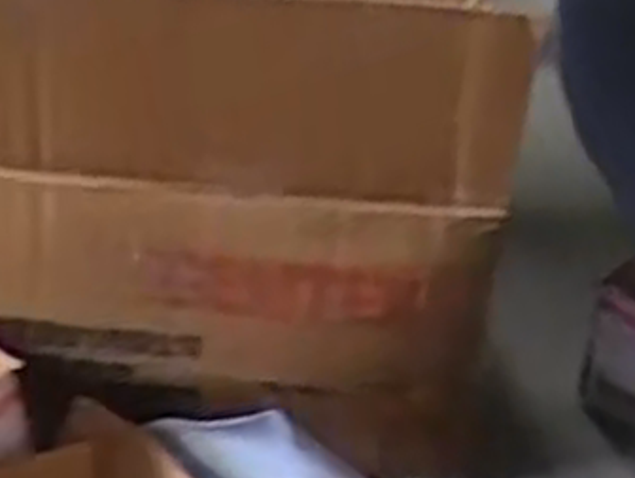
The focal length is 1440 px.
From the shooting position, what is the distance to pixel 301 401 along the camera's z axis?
2.419 ft

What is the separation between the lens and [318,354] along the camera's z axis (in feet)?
2.386

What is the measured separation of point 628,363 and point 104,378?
28.9 cm

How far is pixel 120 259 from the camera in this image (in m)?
0.695

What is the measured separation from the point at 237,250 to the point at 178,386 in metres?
0.082

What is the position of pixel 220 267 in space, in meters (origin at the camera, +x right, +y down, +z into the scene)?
(-0.047, 0.014, 0.703)

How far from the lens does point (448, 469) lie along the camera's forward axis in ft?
2.526

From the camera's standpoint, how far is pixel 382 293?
710 mm

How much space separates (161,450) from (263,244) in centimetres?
11.1

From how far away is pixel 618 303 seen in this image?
2.629 ft

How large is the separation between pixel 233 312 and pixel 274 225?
2.04 inches

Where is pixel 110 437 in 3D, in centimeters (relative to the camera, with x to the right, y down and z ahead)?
(-9.7, 9.3, 66.9)

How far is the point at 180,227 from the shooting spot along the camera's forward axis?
69.2 cm

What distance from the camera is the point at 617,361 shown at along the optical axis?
0.815 meters

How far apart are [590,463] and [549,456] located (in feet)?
0.088

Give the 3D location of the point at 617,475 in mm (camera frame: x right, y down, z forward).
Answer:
(164, 131, 822)

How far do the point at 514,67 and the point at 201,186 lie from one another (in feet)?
0.517

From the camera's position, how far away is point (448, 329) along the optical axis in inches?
28.34
